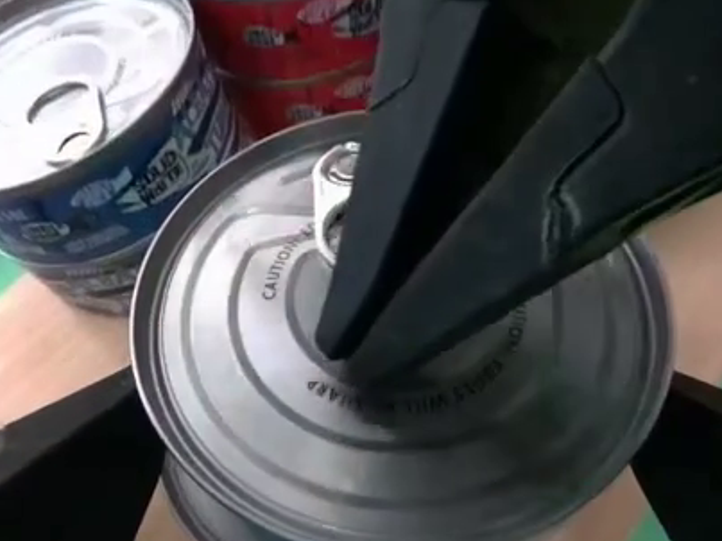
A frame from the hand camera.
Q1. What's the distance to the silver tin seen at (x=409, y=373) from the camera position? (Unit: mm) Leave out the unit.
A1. 78

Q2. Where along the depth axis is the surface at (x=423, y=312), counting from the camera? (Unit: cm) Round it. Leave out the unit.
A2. 7

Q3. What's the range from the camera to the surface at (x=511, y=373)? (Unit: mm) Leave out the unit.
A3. 80

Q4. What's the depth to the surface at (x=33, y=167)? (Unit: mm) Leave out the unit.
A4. 130

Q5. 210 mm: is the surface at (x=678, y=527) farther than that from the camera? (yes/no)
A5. No

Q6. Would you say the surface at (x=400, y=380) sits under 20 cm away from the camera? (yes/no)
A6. Yes

